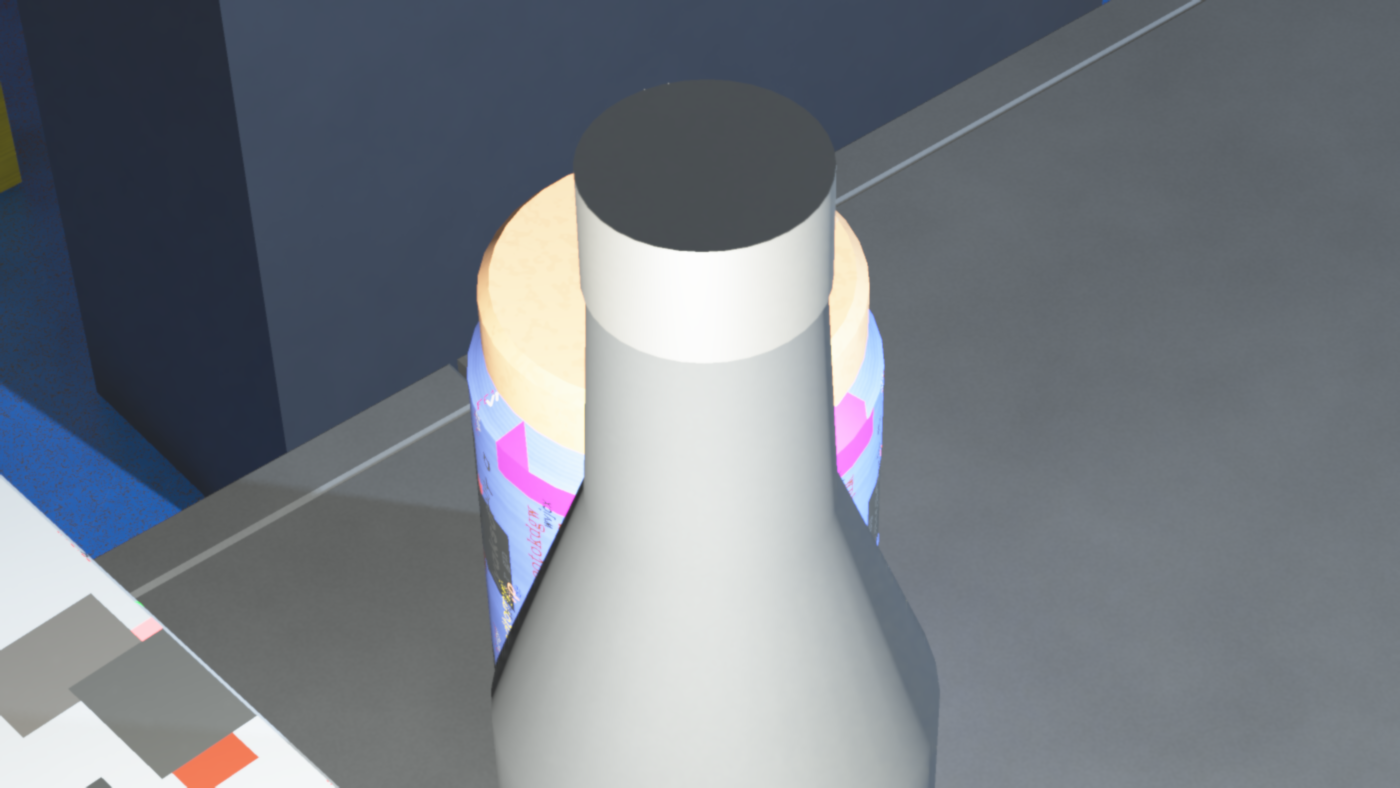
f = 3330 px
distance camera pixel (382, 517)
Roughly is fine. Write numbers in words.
sixty-six centimetres
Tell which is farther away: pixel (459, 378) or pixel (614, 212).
pixel (459, 378)
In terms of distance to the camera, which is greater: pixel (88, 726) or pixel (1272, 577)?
pixel (1272, 577)
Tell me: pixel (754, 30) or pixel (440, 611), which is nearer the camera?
pixel (440, 611)
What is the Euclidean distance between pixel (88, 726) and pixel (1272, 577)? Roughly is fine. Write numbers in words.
twenty-four centimetres
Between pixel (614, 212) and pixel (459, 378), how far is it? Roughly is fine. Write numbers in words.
thirty-one centimetres
